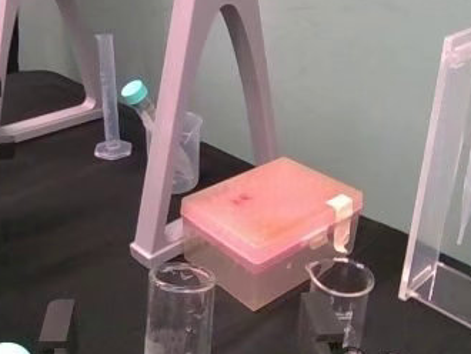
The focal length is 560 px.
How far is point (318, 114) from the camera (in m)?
0.844
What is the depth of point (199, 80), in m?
1.027
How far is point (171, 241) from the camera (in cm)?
44.6
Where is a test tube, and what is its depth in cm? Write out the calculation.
Location: (113, 147)
Endpoints: (112, 43), (112, 159)
Size in pixels = 159 - 43 = 116 px
Physical size ≈ 12.6 cm
Distance from the camera = focal length * physical size / size in pixels = 560 * 12.6 / 116 = 60.8 cm
